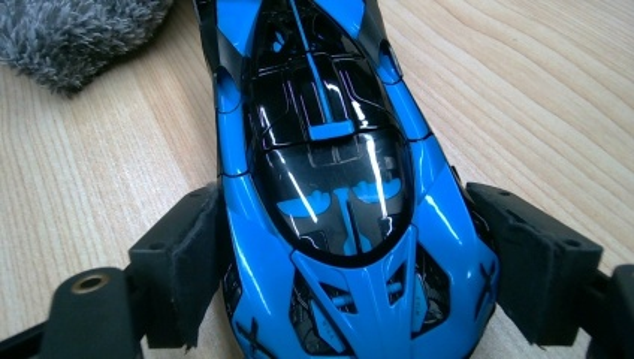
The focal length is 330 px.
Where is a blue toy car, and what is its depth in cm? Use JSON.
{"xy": [362, 272], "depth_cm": 6.9}
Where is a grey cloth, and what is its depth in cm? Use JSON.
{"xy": [65, 36], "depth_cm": 12.0}
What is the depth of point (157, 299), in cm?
6.0
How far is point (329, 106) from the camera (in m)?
0.08
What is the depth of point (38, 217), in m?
0.11
